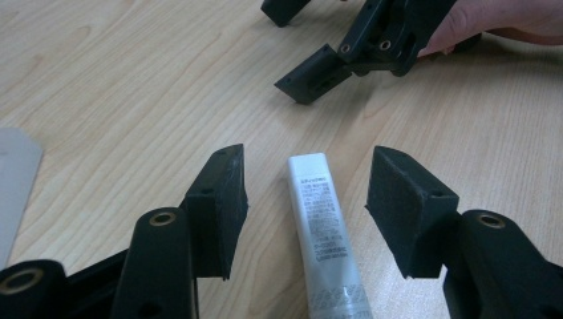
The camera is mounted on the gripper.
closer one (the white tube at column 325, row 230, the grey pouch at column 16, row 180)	The white tube.
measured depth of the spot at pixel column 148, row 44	215 mm.
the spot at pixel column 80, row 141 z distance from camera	170 mm.
